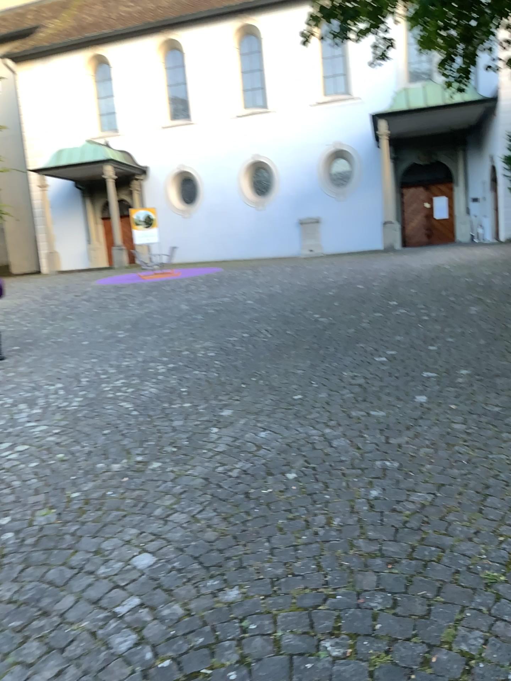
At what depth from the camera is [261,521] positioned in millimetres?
2490

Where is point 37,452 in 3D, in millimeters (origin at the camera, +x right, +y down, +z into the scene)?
(-1390, 764, 3652)

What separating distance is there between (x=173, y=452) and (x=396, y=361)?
2.29 metres

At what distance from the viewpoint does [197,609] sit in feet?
6.48

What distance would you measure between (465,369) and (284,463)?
2020 millimetres

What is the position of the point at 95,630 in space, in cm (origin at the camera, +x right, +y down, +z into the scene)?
(-54, 101, 194)

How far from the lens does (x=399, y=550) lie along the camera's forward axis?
85.7 inches

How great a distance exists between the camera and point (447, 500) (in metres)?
2.50

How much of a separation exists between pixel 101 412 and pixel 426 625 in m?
3.09

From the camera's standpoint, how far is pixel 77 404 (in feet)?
15.2

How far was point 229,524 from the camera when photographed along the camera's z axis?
8.20 ft

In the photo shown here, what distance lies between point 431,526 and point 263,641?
2.89ft

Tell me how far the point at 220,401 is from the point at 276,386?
52 cm

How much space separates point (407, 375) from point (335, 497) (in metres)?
2.04

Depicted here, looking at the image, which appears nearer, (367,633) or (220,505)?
(367,633)

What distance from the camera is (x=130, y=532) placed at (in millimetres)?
2533

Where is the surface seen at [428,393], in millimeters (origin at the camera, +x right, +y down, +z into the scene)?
(1202, 419, 3938)

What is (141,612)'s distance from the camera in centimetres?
200

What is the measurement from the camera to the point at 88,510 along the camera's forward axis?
2777mm
